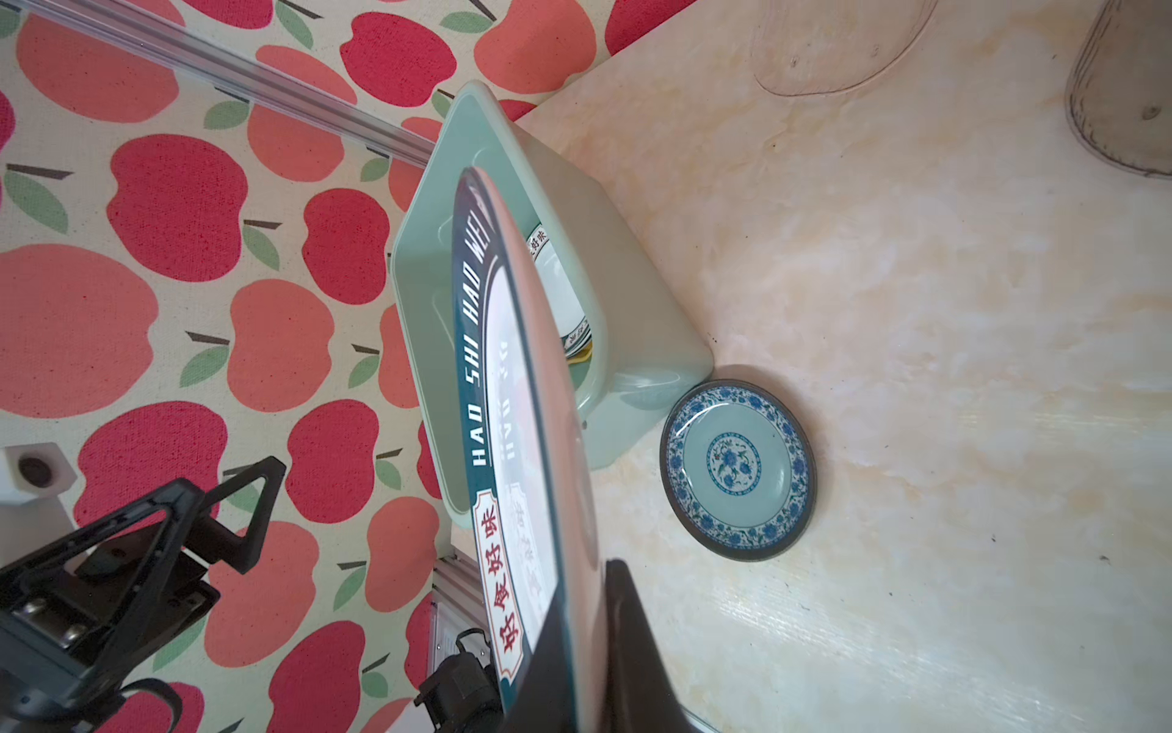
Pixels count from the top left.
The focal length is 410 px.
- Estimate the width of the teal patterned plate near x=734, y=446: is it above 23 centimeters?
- no
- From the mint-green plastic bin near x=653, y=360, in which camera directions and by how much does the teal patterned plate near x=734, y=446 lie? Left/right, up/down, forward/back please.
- 8.8 centimeters to the right, then 7.9 centimeters down, then 7.1 centimeters forward
